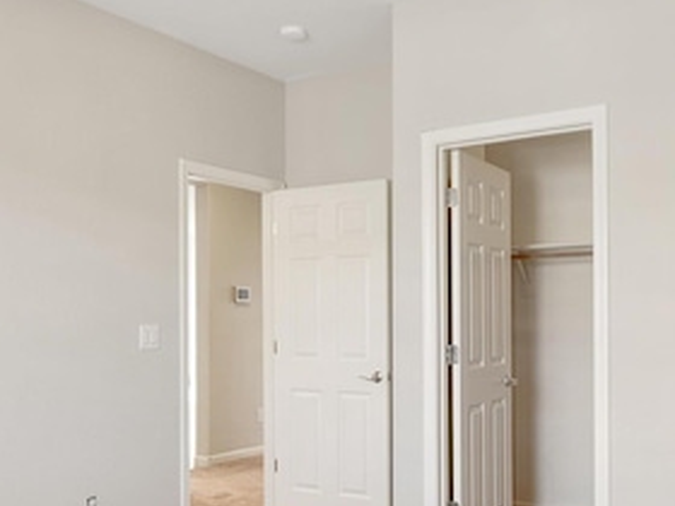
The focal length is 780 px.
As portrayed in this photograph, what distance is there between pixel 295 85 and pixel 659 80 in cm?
262

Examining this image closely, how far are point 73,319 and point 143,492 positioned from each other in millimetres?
995

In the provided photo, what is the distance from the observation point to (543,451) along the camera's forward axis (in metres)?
4.90

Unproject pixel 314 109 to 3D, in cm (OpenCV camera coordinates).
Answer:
(-14, -90, 514)

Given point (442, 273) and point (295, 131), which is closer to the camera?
point (442, 273)

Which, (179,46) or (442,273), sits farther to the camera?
(179,46)

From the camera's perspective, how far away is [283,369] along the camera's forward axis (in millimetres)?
4841

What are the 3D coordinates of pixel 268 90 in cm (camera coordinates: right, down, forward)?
(-44, -101, 512)

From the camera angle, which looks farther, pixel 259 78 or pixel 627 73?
pixel 259 78

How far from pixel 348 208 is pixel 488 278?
1053mm

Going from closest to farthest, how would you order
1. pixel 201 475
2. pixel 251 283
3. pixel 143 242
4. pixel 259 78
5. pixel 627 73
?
pixel 627 73, pixel 143 242, pixel 259 78, pixel 201 475, pixel 251 283

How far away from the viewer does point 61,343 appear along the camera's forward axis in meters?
3.65

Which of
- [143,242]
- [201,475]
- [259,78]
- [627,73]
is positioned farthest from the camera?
[201,475]

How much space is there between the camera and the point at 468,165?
384cm

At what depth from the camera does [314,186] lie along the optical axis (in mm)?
4963

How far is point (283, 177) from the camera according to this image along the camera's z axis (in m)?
5.18

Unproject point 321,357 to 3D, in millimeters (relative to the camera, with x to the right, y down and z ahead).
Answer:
(-94, 654, 4696)

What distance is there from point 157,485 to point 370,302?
158 cm

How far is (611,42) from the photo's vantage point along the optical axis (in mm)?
3280

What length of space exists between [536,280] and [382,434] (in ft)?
4.92

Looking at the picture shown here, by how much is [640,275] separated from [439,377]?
100 centimetres

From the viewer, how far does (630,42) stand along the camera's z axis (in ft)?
10.6

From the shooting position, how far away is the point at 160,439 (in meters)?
4.09
